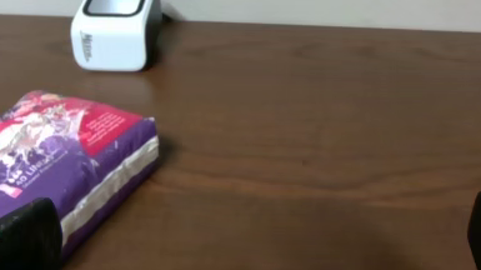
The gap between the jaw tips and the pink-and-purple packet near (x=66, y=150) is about 22.1 cm.
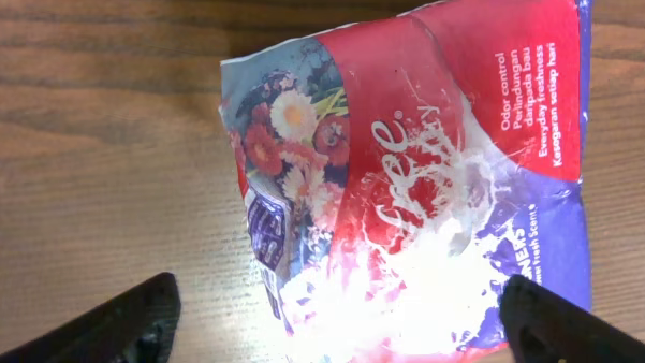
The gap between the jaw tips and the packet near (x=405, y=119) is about 5.2 cm.
